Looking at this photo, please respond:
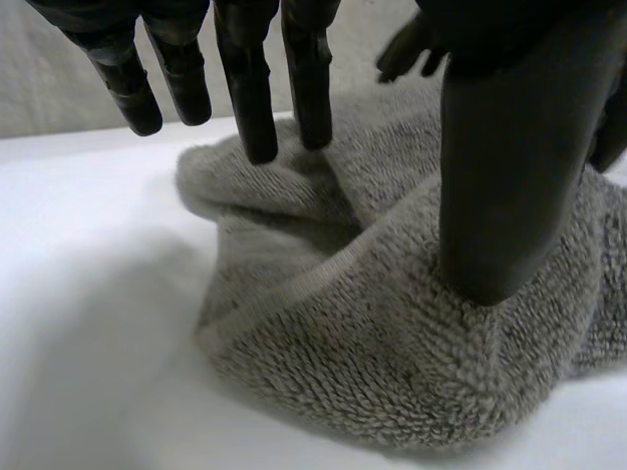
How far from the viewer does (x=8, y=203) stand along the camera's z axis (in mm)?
282

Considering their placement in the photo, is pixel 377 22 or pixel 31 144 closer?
pixel 31 144

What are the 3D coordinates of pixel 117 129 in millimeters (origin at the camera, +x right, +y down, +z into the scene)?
(-284, -153, 568)

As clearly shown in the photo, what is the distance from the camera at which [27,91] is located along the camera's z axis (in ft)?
1.618

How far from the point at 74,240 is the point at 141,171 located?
0.119 meters

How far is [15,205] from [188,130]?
0.332 metres

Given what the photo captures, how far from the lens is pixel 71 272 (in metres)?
0.210

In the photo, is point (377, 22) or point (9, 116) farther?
point (377, 22)

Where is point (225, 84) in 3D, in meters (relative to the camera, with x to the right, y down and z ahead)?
(-0.150, -0.256, 0.667)

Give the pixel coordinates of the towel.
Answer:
(372,344)

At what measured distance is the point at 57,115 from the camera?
52.2 cm

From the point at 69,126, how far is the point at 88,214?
347 mm

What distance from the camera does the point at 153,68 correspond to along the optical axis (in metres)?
0.585

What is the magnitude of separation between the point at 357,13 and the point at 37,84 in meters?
0.611

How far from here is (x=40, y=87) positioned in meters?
0.500

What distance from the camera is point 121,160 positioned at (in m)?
0.366

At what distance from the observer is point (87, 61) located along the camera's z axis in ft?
1.725
